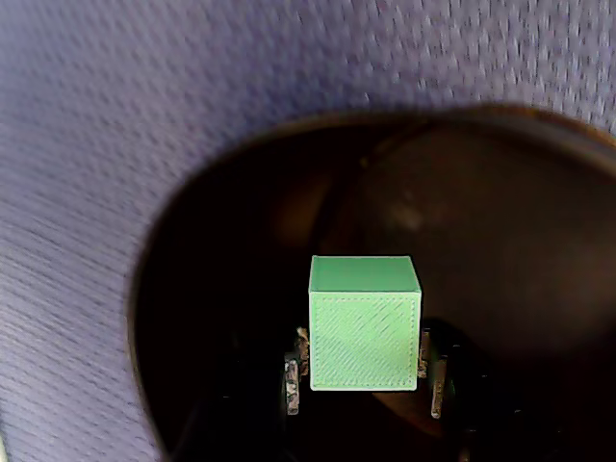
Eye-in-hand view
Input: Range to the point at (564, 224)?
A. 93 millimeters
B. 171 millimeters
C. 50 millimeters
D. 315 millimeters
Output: B.
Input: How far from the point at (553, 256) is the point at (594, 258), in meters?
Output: 0.016 meters
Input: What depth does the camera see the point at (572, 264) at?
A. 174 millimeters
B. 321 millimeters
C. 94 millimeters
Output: A.
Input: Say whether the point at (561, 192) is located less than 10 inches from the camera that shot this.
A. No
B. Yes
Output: B.
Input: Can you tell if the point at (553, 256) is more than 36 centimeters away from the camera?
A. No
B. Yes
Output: A.
